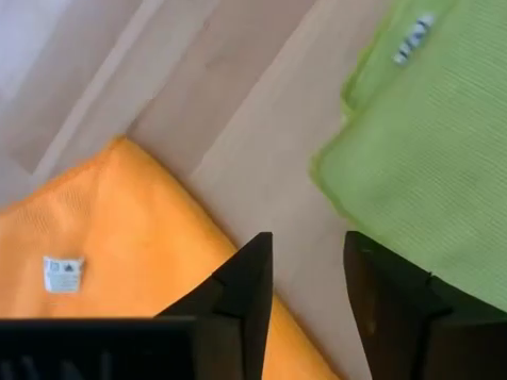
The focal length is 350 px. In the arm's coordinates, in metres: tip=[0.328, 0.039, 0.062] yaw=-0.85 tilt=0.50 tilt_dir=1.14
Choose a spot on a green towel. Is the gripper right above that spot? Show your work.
Green towel: pixel (461, 167)
Spot straight below the gripper: (324, 242)
Error right in the image ~ 0.065 m
Error up in the image ~ 0.035 m
Image right, in the arm's axes = (cos(yaw), sin(yaw)) = (cos(-0.85), sin(-0.85)) = (0.660, -0.751)
Image up, in the arm's axes = (-sin(yaw), cos(yaw)) = (0.751, 0.660)
Move = error right * image right + error up * image up = 0.065 * (0.660, -0.751) + 0.035 * (0.751, 0.660) = (0.069, -0.026) m
Target = tip + move = (0.328, 0.039) + (0.069, -0.026) = (0.397, 0.013) m
Distance to move = sqrt(0.069**2 + (-0.026)**2) = 0.074 m
Lined up (within 0.02 m)? 0.074 >= 0.02, so no
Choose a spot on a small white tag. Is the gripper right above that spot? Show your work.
Small white tag: pixel (62, 268)
Spot straight below the gripper: (324, 242)
Error right in the image ~ -0.149 m
Error up in the image ~ -0.015 m
Image right, in the arm's axes = (cos(yaw), sin(yaw)) = (cos(-0.85), sin(-0.85)) = (0.660, -0.751)
Image up, in the arm's axes = (-sin(yaw), cos(yaw)) = (0.751, 0.660)
Move = error right * image right + error up * image up = -0.149 * (0.660, -0.751) + (-0.015) * (0.751, 0.660) = (-0.110, 0.102) m
Target = tip + move = (0.328, 0.039) + (-0.110, 0.102) = (0.218, 0.141) m
Distance to move = sqrt((-0.110)**2 + 0.102**2) = 0.150 m
Lined up (within 0.02 m)? 0.150 >= 0.02, so no
